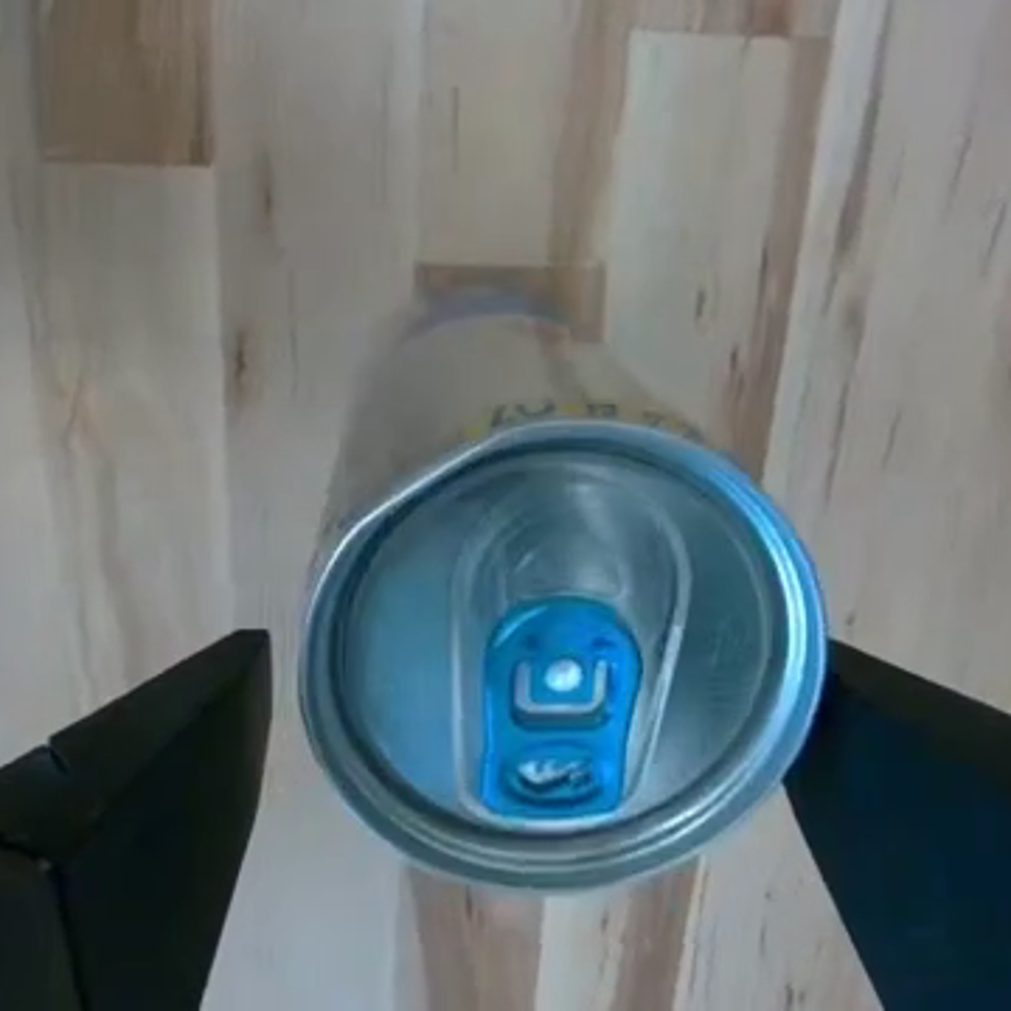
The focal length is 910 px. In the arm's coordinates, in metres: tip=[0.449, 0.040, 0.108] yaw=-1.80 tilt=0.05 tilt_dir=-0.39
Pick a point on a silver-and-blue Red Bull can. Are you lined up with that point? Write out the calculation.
Silver-and-blue Red Bull can: at (563, 675)
Where the gripper would land: (526, 672)
Offset right in the picture: about 0.002 m
Offset up in the picture: about 0.009 m
Picture right, in the arm's axes = (cos(yaw), sin(yaw)) = (cos(-1.80), sin(-1.80)) = (-0.227, -0.974)
Picture up, in the arm's axes = (-sin(yaw), cos(yaw)) = (0.974, -0.227)
Move = offset right * picture right + offset up * picture up = 0.002 * (-0.227, -0.974) + 0.009 * (0.974, -0.227) = (0.008, -0.004) m
Goal = tip + move = (0.449, 0.040) + (0.008, -0.004) = (0.457, 0.036) m
Distance to move = sqrt(0.008^2 + (-0.004)^2) = 0.009 m
Lined up (within 0.02 m)? 0.009 < 0.02, so yes
